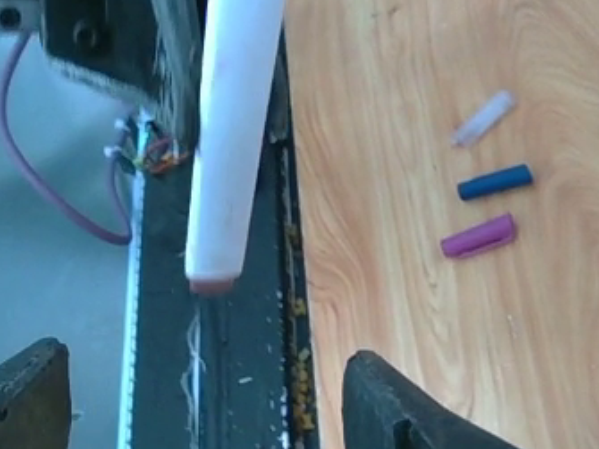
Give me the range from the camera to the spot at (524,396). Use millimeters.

About 395 mm

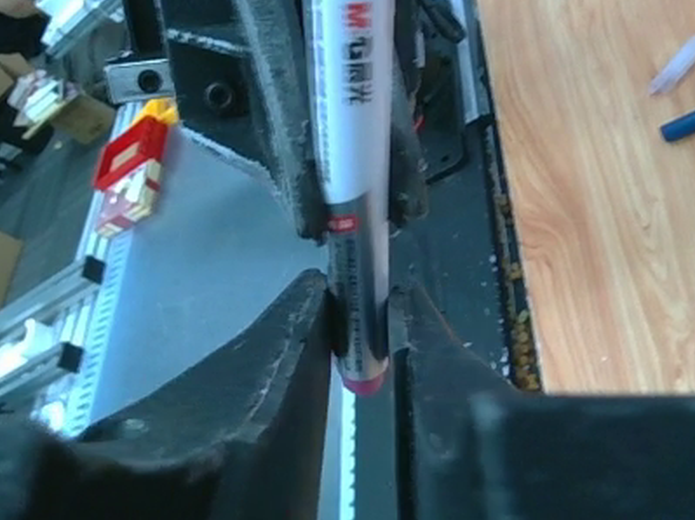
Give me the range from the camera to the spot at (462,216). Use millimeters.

About 516 mm

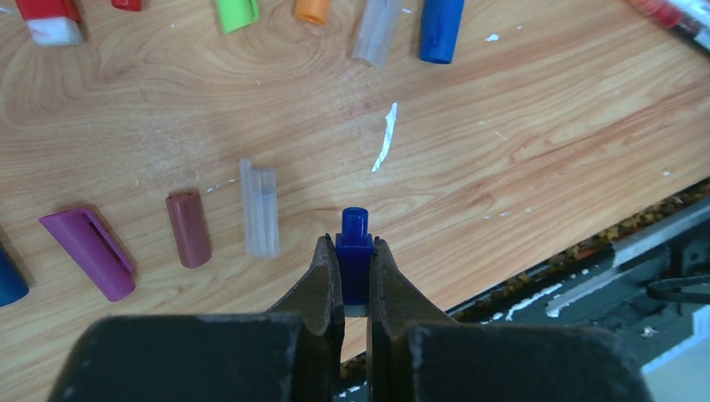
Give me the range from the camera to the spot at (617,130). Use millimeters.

About 214 mm

